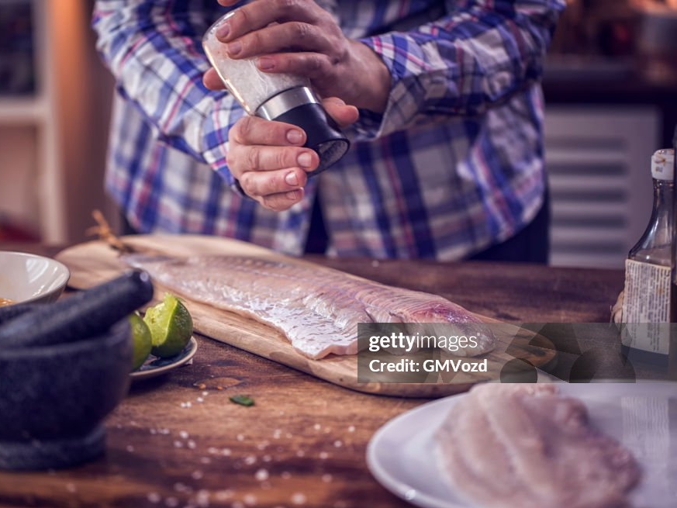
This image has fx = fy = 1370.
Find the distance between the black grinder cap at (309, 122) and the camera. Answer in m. 1.20 metres
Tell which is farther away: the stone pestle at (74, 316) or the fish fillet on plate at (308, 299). the fish fillet on plate
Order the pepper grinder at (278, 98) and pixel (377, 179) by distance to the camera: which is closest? the pepper grinder at (278, 98)
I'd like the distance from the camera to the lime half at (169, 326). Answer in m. 1.16 metres
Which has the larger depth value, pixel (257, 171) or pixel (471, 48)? pixel (471, 48)
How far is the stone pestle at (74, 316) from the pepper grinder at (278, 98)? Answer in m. 0.33 metres
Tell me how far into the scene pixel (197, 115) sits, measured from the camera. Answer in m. 1.55 metres
